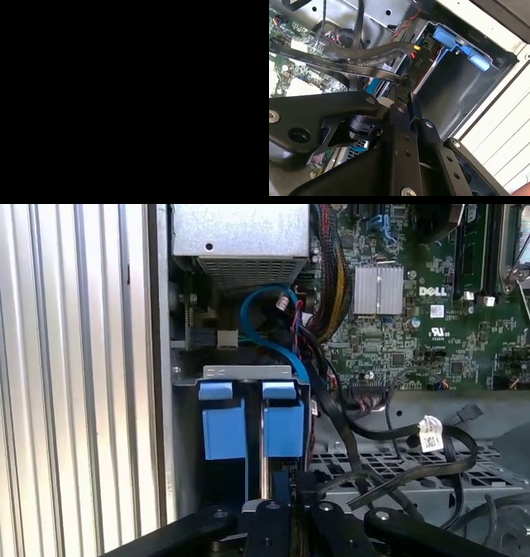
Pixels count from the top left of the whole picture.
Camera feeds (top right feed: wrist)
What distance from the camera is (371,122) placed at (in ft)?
0.347

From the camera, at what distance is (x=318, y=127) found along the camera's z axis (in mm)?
75

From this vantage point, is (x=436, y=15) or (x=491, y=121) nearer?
(x=436, y=15)

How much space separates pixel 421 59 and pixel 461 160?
0.248 feet

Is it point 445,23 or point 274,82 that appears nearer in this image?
point 445,23

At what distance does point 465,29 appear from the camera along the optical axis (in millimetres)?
147

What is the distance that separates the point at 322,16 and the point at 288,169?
260 mm

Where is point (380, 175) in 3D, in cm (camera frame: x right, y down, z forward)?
(-0.7, 2.9, 7.4)

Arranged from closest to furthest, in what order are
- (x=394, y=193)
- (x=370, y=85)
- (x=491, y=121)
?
(x=394, y=193)
(x=370, y=85)
(x=491, y=121)

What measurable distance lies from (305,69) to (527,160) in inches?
17.20

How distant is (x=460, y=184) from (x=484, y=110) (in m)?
0.098

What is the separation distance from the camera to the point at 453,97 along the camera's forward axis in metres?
0.211

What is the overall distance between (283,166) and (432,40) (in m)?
0.127

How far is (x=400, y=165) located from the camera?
73mm

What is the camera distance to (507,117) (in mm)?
356

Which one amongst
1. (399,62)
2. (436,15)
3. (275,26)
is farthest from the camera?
(275,26)

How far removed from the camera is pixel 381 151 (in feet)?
0.282

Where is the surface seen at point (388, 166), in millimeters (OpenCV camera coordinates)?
(-4, 25, 73)

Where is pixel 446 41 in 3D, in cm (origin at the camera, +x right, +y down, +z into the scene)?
(3.3, -3.9, 14.4)

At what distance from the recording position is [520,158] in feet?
1.300

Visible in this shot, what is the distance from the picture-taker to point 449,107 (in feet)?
0.682

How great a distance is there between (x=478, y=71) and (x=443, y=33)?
71mm
